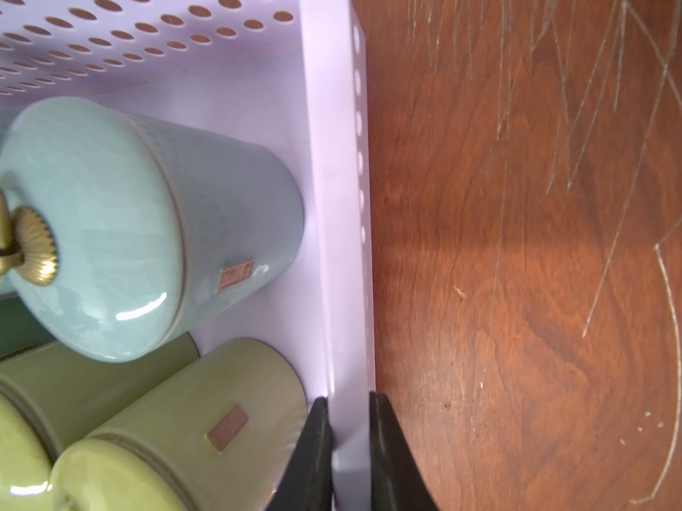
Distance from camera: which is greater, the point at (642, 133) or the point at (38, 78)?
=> It's the point at (38, 78).
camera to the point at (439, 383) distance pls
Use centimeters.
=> Somewhere near 14.7 cm.
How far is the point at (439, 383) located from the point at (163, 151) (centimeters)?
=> Around 14.9 cm, point to point.
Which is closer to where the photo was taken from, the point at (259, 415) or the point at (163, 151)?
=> Should be the point at (163, 151).
